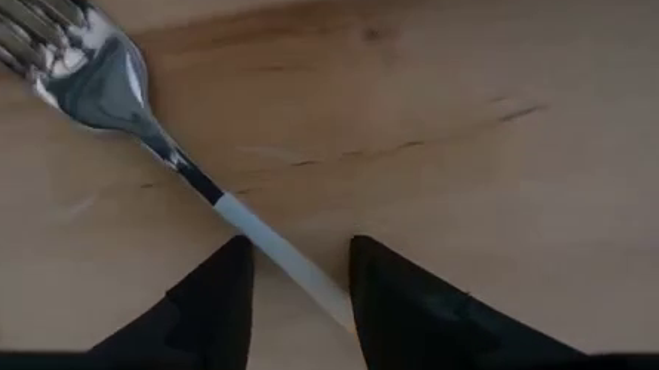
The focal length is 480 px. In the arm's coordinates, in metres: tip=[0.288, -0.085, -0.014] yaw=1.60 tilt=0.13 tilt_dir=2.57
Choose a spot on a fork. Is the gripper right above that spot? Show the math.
Fork: at (49, 34)
Spot straight below the gripper: (307, 261)
Offset right in the image: about -0.052 m
Offset up in the image: about 0.051 m
Image right, in the arm's axes = (cos(yaw), sin(yaw)) = (cos(1.60), sin(1.60)) = (-0.029, 1.000)
Image up, in the arm's axes = (-sin(yaw), cos(yaw)) = (-1.000, -0.029)
Move = offset right * image right + offset up * image up = -0.052 * (-0.029, 1.000) + 0.051 * (-1.000, -0.029) = (-0.049, -0.053) m
Goal = tip + move = (0.288, -0.085) + (-0.049, -0.053) = (0.239, -0.138) m
Length of the move = sqrt((-0.049)^2 + (-0.053)^2) = 0.072 m
Lined up (within 0.02 m)? 0.072 >= 0.02, so no
